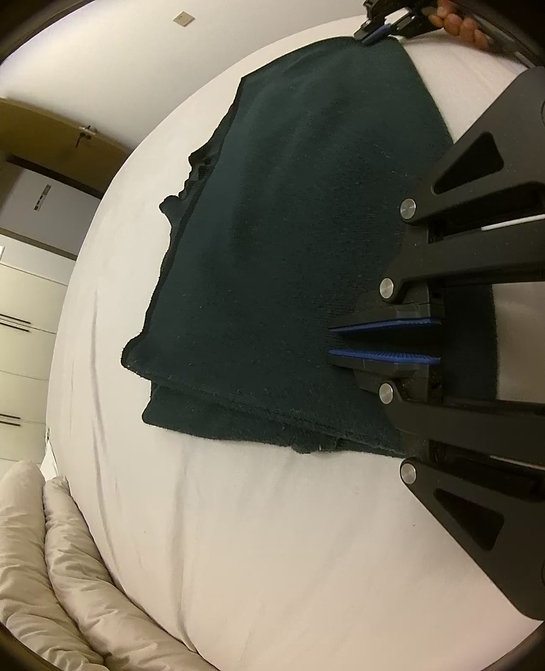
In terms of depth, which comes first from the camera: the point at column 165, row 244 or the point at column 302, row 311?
the point at column 302, row 311

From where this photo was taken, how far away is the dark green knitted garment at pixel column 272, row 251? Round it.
approximately 16 cm

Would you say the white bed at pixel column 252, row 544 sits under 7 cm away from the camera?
no

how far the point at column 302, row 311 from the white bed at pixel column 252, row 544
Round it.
approximately 16 cm

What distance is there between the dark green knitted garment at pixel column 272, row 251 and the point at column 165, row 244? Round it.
approximately 19 cm

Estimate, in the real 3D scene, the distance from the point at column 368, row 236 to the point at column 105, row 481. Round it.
approximately 46 cm

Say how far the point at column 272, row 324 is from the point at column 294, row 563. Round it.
approximately 15 cm

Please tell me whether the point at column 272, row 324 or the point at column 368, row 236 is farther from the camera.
the point at column 272, row 324

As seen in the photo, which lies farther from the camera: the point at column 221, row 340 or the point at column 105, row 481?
the point at column 105, row 481

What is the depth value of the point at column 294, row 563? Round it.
approximately 11 cm

